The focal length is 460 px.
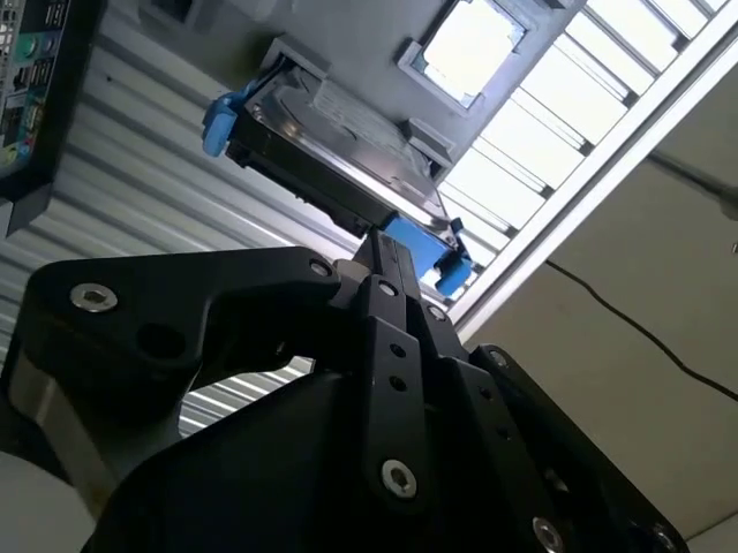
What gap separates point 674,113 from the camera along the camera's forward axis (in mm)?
307

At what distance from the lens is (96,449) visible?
0.203 ft

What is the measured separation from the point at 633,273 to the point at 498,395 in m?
0.45

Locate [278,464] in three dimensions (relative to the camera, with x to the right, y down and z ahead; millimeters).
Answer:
(-13, 27, 65)

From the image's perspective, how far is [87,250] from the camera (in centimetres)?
36.0

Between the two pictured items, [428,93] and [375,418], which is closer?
[375,418]

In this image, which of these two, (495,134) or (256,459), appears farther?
(495,134)

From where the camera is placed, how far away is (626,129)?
0.32 metres

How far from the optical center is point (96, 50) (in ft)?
0.93

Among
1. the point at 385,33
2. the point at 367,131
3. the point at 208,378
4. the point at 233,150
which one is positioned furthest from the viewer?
the point at 385,33

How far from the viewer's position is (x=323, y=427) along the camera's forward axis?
75 mm

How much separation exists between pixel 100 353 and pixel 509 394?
0.08m

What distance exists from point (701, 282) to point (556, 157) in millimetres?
282

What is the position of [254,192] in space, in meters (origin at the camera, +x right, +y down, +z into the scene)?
(-0.084, -0.061, 0.336)

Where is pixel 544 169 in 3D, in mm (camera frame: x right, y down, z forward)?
(128, -77, 329)

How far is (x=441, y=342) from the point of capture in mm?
112

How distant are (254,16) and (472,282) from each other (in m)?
0.25

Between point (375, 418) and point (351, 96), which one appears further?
point (351, 96)

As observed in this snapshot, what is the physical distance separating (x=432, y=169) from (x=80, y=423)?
0.830ft

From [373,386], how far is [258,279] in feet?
0.11

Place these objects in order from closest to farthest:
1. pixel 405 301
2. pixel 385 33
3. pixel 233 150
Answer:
pixel 405 301
pixel 233 150
pixel 385 33

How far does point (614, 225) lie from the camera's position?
0.44 meters

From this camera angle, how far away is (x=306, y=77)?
241 millimetres
